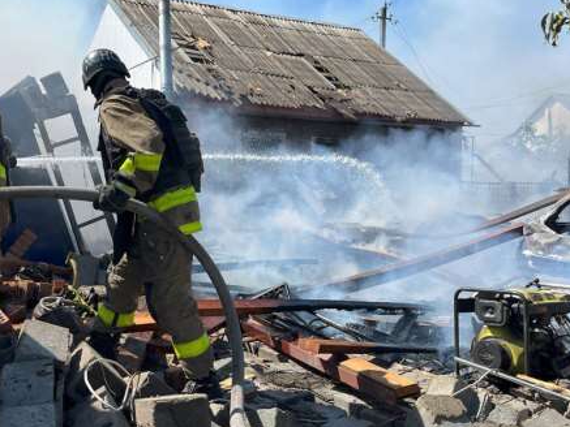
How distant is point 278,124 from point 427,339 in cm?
996

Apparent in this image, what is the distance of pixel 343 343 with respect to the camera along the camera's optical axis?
182 inches

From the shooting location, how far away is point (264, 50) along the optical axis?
17.5m

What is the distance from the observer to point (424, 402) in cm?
340

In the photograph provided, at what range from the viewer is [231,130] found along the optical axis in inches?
561

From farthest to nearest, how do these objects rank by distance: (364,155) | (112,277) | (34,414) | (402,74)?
(402,74), (364,155), (112,277), (34,414)

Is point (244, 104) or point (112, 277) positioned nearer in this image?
point (112, 277)

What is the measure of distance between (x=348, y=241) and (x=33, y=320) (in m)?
7.52

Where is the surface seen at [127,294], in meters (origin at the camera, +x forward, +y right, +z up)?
(3.63, -0.86, -0.44)

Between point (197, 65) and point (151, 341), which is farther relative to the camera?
point (197, 65)

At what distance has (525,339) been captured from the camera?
4128 millimetres

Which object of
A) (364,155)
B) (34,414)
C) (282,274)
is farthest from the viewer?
(364,155)

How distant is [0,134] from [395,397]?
2.78 m

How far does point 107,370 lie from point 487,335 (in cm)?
242

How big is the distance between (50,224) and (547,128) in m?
53.3

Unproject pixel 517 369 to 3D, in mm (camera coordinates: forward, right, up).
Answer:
(4200, 1378, -926)

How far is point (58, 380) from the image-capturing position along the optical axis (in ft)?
10.1

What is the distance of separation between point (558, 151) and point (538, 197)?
21.7 meters

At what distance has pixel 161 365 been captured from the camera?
12.7 feet

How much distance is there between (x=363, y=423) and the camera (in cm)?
334

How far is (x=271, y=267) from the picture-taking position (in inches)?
350

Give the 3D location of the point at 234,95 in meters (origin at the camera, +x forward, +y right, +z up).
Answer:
(14.24, -1.09, 2.52)

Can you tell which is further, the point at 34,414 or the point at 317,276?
the point at 317,276
